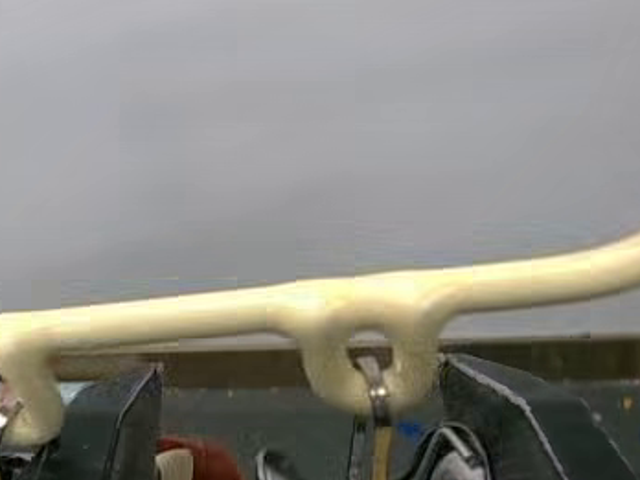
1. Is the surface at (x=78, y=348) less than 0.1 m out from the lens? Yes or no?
Yes.
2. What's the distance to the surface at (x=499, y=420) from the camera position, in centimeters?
8.4 cm.
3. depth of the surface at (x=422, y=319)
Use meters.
0.078 m.
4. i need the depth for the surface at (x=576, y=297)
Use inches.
3.0 in.
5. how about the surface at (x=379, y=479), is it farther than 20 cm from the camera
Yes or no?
No.
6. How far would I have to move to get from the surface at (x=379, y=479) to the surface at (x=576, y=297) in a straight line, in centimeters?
3.3 cm.
